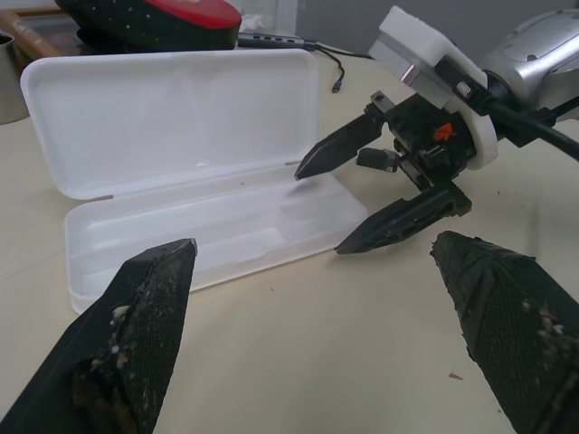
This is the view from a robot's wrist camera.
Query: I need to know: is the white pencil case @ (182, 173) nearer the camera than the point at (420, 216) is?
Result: No
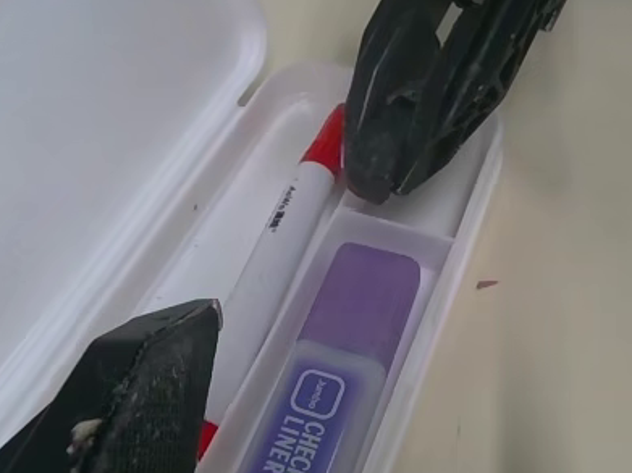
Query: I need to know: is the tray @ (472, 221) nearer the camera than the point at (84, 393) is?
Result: No
